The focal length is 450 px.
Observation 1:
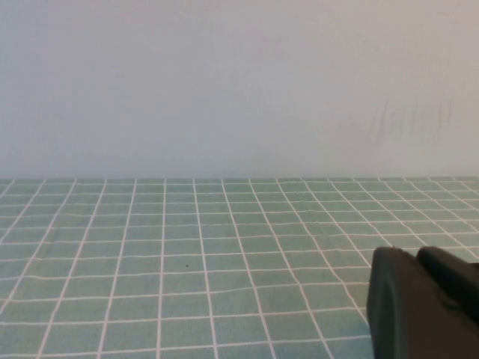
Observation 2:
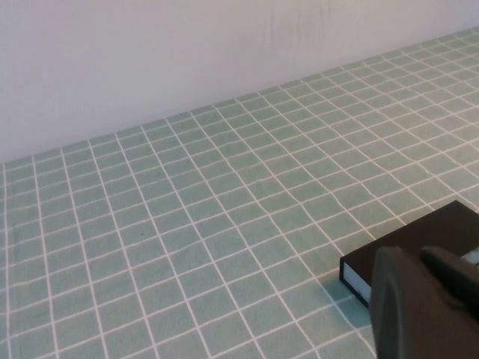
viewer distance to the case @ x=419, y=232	50.0cm
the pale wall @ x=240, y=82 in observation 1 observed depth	72.7cm
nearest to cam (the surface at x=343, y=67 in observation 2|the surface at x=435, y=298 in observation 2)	The surface at x=435, y=298 in observation 2
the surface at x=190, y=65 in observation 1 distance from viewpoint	70.7cm
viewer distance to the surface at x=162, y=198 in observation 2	66.5cm
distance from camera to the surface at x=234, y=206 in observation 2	63.0cm
